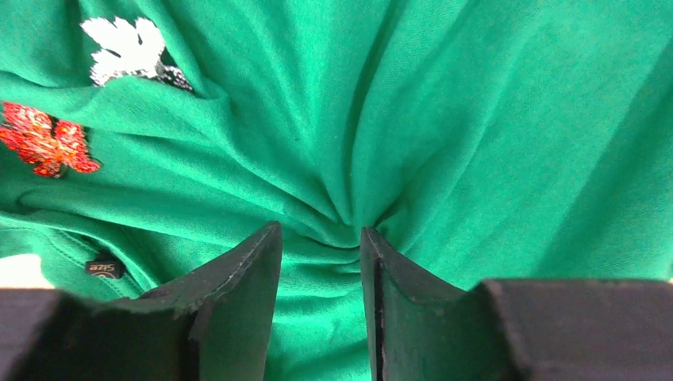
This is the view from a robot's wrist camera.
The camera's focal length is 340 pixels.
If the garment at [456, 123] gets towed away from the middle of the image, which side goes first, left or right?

Right.

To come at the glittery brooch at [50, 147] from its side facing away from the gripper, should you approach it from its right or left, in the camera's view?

Left.

